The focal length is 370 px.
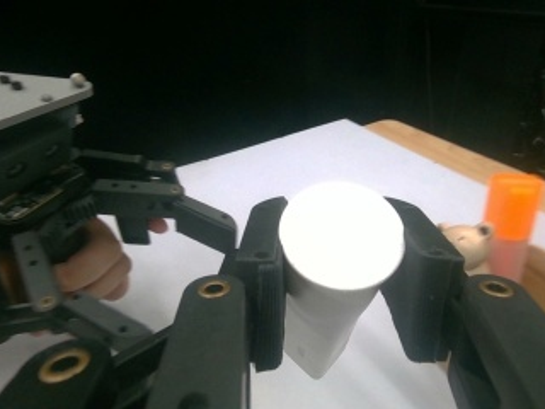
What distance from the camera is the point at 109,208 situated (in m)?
0.211

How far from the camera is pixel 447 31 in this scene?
1227 millimetres

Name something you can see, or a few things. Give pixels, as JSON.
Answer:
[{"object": "white tube", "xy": [338, 263]}]

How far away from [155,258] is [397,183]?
0.940 feet

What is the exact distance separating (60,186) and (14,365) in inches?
6.38

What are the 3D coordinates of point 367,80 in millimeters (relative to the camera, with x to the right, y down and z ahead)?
(324, -422, 1248)

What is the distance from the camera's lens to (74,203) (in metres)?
0.205

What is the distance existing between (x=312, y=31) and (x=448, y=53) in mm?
541

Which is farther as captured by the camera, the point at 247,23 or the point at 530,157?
the point at 530,157

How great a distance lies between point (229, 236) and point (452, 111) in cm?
137.6

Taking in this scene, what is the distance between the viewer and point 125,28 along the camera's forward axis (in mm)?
759

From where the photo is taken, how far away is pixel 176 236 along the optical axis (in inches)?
15.26

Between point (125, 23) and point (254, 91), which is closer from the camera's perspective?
point (125, 23)

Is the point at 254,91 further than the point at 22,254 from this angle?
Yes

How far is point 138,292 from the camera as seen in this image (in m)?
0.324

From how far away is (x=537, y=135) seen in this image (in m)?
1.617

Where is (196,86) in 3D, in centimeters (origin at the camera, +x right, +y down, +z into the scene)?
(-18.1, -28.5, 90.3)

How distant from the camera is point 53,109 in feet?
0.606
